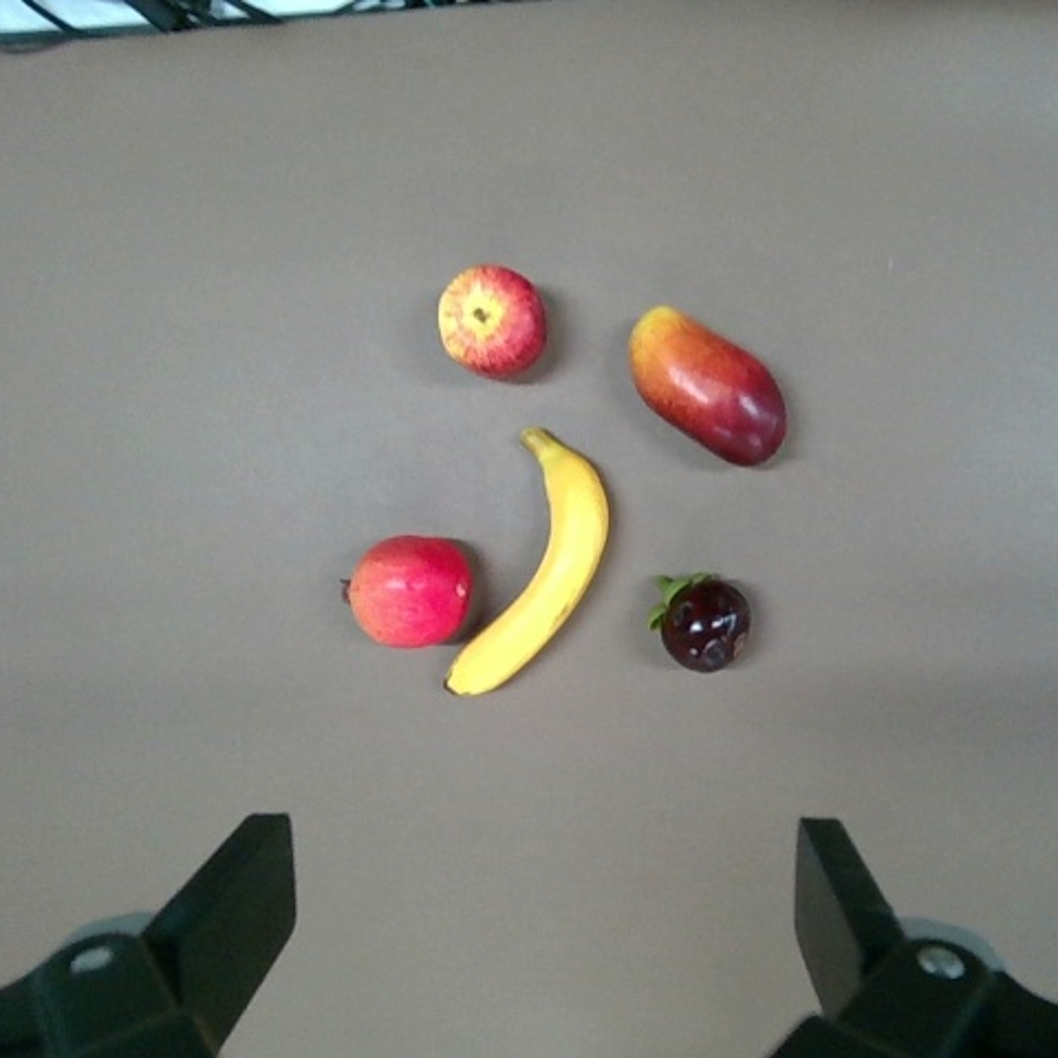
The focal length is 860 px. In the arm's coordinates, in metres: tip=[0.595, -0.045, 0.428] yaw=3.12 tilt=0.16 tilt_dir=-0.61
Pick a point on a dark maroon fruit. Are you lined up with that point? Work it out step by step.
Dark maroon fruit: pixel (702, 624)
Spot straight below the gripper: (662, 632)
Offset right in the picture ≈ 0.026 m
Offset up in the picture ≈ 0.007 m
Picture right, in the arm's axes = (cos(yaw), sin(yaw)) = (cos(3.12), sin(3.12)) = (-1.000, 0.022)
Picture up, in the arm's axes = (-sin(yaw), cos(yaw)) = (-0.022, -1.000)
Move = offset right × picture right + offset up × picture up = 0.026 × (-1.000, 0.022) + 0.007 × (-0.022, -1.000) = (-0.026, -0.006) m
New position = tip + move = (0.595, -0.045) + (-0.026, -0.006) = (0.569, -0.051) m
Length of the move = √((-0.026)² + (-0.006)²) = 0.027 m
Lined up (within 0.02 m)? 0.027 ≥ 0.02, so no
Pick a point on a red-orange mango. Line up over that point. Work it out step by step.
Red-orange mango: pixel (706, 382)
Spot straight below the gripper: (662, 632)
Offset right in the picture ≈ 0.031 m
Offset up in the picture ≈ 0.157 m
Picture right, in the arm's axes = (cos(yaw), sin(yaw)) = (cos(3.12), sin(3.12)) = (-1.000, 0.022)
Picture up, in the arm's axes = (-sin(yaw), cos(yaw)) = (-0.022, -1.000)
Move = offset right × picture right + offset up × picture up = 0.031 × (-1.000, 0.022) + 0.157 × (-0.022, -1.000) = (-0.034, -0.156) m
New position = tip + move = (0.595, -0.045) + (-0.034, -0.156) = (0.561, -0.201) m
Length of the move = √((-0.034)² + (-0.156)²) = 0.160 m
Lined up already (within 0.02 m)? 0.160 ≥ 0.02, so no
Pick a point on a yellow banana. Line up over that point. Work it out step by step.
Yellow banana: pixel (547, 571)
Spot straight below the gripper: (662, 632)
Offset right in the picture ≈ -0.075 m
Offset up in the picture ≈ 0.040 m
Picture right, in the arm's axes = (cos(yaw), sin(yaw)) = (cos(3.12), sin(3.12)) = (-1.000, 0.022)
Picture up, in the arm's axes = (-sin(yaw), cos(yaw)) = (-0.022, -1.000)
Move = offset right × picture right + offset up × picture up = -0.075 × (-1.000, 0.022) + 0.040 × (-0.022, -1.000) = (0.074, -0.042) m
New position = tip + move = (0.595, -0.045) + (0.074, -0.042) = (0.669, -0.087) m
Length of the move = √(0.074² + (-0.042)²) = 0.085 m
Lined up already (within 0.02 m)? 0.085 ≥ 0.02, so no
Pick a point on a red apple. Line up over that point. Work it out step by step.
Red apple: pixel (492, 320)
Spot straight below the gripper: (662, 632)
Offset right in the picture ≈ -0.101 m
Offset up in the picture ≈ 0.200 m
Picture right, in the arm's axes = (cos(yaw), sin(yaw)) = (cos(3.12), sin(3.12)) = (-1.000, 0.022)
Picture up, in the arm's axes = (-sin(yaw), cos(yaw)) = (-0.022, -1.000)
Move = offset right × picture right + offset up × picture up = -0.101 × (-1.000, 0.022) + 0.200 × (-0.022, -1.000) = (0.097, -0.202) m
New position = tip + move = (0.595, -0.045) + (0.097, -0.202) = (0.692, -0.247) m
Length of the move = √(0.097² + (-0.202)²) = 0.224 m
Lined up already (within 0.02 m)? 0.224 ≥ 0.02, so no
